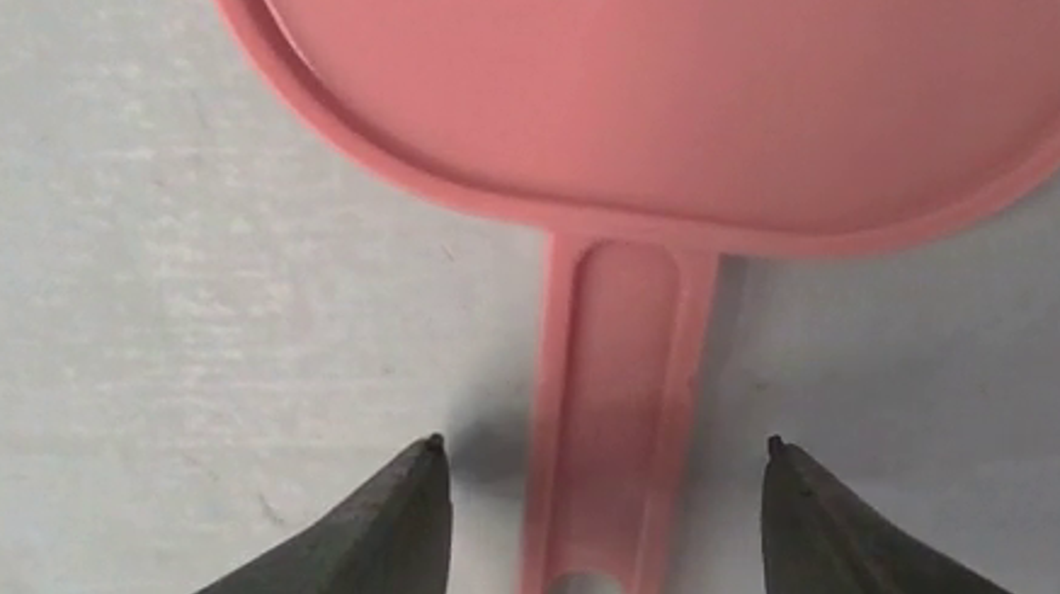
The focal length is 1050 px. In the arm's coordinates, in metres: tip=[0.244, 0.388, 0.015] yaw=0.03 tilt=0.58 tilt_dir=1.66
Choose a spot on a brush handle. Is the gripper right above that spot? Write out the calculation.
Brush handle: pixel (622, 330)
Where the gripper would land: (605, 451)
Offset right in the picture ≈ 0.003 m
Offset up in the picture ≈ 0.018 m
Picture right, in the arm's axes = (cos(yaw), sin(yaw)) = (cos(0.03), sin(0.03)) = (1.000, 0.030)
Picture up, in the arm's axes = (-sin(yaw), cos(yaw)) = (-0.030, 1.000)
Move = offset right × picture right + offset up × picture up = 0.003 × (1.000, 0.030) + 0.018 × (-0.030, 1.000) = (0.002, 0.018) m
Goal = tip + move = (0.244, 0.388) + (0.002, 0.018) = (0.246, 0.406) m
Distance to move = √(0.002² + 0.018²) = 0.018 m
Lined up (within 0.02 m)? 0.018 < 0.02, so yes
